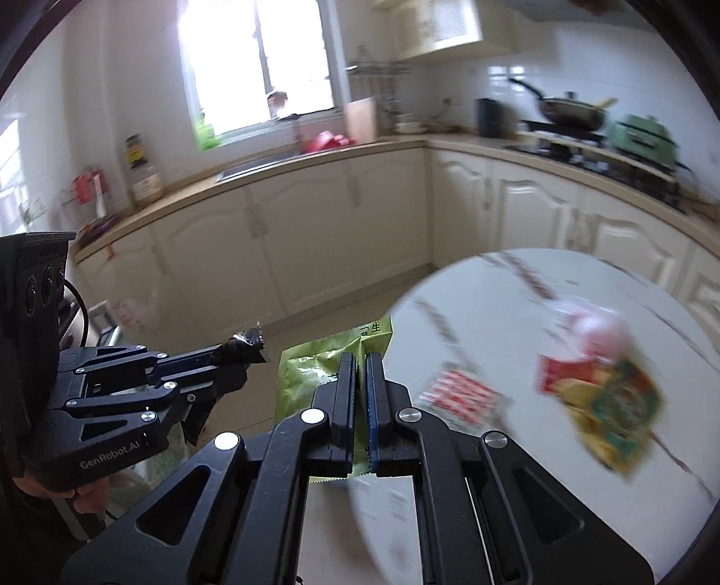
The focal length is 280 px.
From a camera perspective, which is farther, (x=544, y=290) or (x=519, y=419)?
(x=544, y=290)

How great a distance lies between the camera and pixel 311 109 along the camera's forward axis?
1.545 metres

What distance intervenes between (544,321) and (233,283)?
47.51 inches

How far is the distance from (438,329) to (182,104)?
5.770ft

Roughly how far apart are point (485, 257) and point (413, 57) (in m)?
1.733

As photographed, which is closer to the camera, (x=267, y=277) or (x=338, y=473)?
(x=338, y=473)

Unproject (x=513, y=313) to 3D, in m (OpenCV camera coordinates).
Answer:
(0.195, 0.029, 0.308)

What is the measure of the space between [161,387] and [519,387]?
29.2 cm

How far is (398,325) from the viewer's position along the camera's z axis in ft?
1.070

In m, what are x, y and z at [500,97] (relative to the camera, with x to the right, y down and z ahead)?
(0.854, -1.154, 1.203)

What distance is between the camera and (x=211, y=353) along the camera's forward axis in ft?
0.548

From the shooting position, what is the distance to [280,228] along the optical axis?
1.164 m

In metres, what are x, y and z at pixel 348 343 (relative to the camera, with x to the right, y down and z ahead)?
(-0.005, 0.029, 0.151)

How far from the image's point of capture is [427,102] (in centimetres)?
167.9

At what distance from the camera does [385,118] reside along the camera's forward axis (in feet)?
5.407

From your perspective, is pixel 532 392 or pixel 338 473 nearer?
pixel 338 473

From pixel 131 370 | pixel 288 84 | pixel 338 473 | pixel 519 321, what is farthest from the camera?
pixel 288 84

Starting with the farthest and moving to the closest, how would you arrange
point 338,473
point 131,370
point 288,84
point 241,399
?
point 288,84, point 241,399, point 131,370, point 338,473

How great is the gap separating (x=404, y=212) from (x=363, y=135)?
0.483m

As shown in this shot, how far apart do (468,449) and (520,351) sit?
9.53 inches

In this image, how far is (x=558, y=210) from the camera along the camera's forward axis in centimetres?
73.5

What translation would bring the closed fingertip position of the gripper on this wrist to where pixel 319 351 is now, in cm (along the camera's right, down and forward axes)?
(-2.2, -0.3, 1.9)

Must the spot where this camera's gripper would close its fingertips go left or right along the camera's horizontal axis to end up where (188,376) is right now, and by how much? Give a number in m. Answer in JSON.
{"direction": "left", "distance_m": 0.107}

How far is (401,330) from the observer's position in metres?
0.318

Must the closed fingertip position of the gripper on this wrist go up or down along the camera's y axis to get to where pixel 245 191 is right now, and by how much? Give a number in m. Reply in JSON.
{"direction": "up", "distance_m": 0.438}

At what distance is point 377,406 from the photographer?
89 millimetres

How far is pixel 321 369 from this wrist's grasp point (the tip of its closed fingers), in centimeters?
2.3
